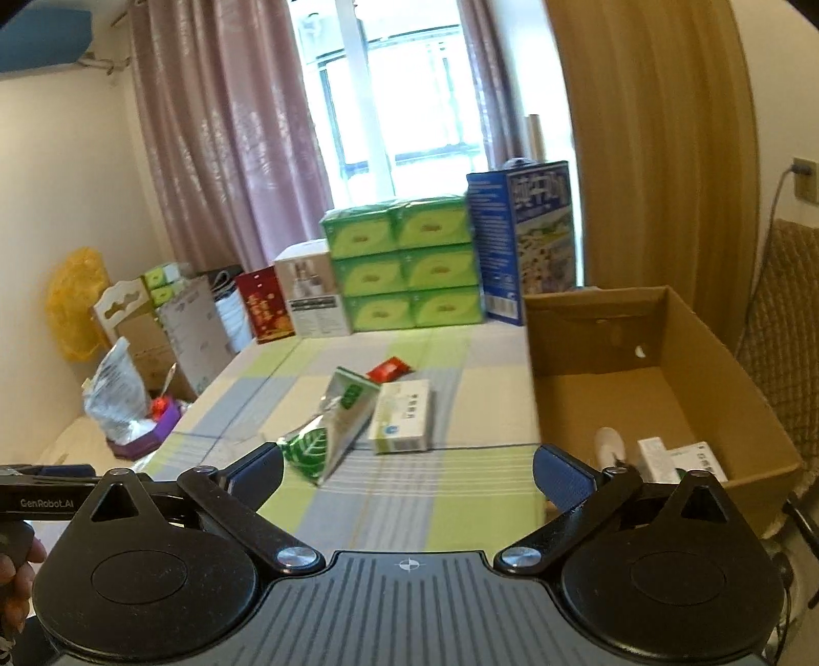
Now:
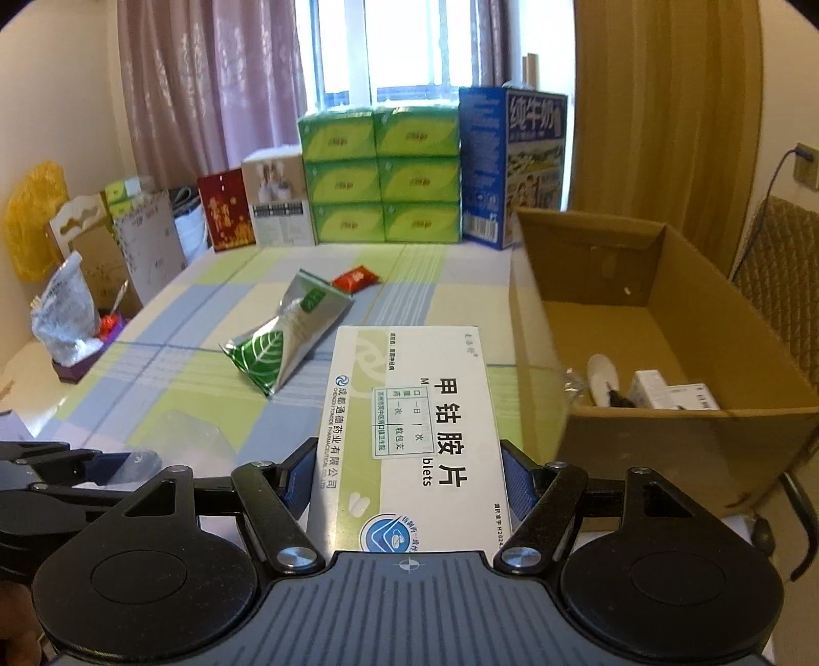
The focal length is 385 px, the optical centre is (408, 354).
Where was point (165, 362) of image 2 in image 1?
[222, 453]
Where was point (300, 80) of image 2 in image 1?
[321, 161]
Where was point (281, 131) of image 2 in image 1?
[309, 212]
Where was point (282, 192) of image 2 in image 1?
[315, 288]
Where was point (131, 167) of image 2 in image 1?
[168, 250]
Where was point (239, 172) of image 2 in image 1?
[273, 270]
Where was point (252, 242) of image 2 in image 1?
[292, 334]
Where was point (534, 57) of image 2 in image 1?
[535, 117]
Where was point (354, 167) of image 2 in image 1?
[378, 261]
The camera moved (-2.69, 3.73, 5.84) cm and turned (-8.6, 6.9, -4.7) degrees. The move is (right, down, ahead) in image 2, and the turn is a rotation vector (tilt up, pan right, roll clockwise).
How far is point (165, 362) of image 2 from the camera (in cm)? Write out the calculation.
Match in image 1: (222, 453)
Lens distortion: too large to triangulate
Depth by eye ≈ 44.6 cm
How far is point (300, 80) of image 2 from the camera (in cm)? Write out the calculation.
Match in image 1: (321, 161)
Lens distortion: too large to triangulate
Depth by eye ≈ 122.7 cm
